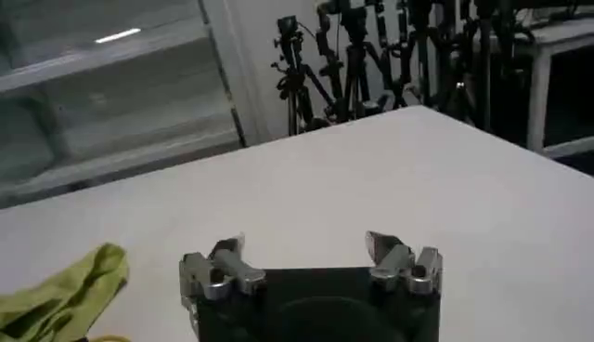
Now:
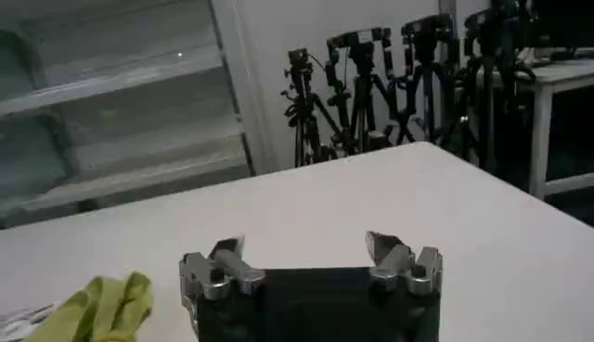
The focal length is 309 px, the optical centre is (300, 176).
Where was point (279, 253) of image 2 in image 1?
[271, 222]
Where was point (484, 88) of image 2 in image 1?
[480, 53]
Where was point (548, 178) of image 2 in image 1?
[545, 143]
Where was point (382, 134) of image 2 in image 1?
[377, 104]
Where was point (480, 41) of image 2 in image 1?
[476, 3]
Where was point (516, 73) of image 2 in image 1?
[514, 35]
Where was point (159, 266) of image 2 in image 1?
[147, 241]
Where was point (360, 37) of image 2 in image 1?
[352, 2]
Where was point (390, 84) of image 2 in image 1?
[383, 51]
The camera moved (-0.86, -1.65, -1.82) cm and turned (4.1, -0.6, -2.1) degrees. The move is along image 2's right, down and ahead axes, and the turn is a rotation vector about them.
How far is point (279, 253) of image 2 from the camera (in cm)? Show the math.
Same point in image 1: (271, 222)
Lens distortion: small
With the camera's turn undone = (271, 222) rotated by (-4.1, 0.6, 2.1) degrees = (272, 244)
Parallax in y = 244 - 253 = -9 px, too small to triangulate
Depth by eye ≈ 41.0 cm
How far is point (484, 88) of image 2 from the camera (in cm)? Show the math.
Same point in image 1: (480, 53)
Lens distortion: small
With the camera's turn undone = (480, 53) rotated by (-4.1, 0.6, 2.1) degrees = (484, 84)
Parallax in y = 84 - 88 = -4 px, too small to triangulate
Depth by eye ≈ 126.9 cm
